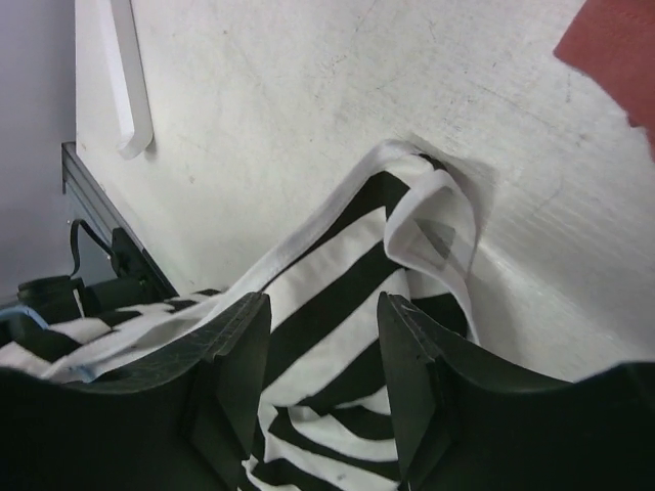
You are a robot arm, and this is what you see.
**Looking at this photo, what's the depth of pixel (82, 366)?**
9.6 inches

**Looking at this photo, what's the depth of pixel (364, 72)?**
8.5 inches

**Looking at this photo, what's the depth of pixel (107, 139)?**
18.9 inches

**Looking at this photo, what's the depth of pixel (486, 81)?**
6.9 inches

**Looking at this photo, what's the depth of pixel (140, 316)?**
11.1 inches

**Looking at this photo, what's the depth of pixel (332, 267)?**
8.2 inches

